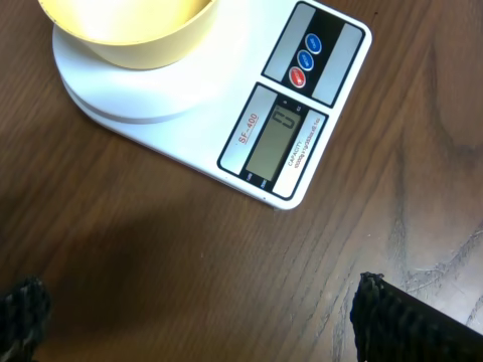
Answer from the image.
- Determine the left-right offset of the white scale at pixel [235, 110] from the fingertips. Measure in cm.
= right: 2.3
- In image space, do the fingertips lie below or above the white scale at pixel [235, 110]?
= below
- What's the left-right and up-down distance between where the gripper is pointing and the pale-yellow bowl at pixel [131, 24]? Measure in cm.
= left: 4.9; up: 7.1
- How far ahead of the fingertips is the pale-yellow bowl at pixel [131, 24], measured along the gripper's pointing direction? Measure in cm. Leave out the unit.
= 17.6
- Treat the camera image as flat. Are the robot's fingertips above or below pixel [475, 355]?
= above
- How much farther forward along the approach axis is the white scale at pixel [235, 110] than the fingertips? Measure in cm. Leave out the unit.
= 15.4
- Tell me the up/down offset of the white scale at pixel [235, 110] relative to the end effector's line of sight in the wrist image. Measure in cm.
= up: 1.7
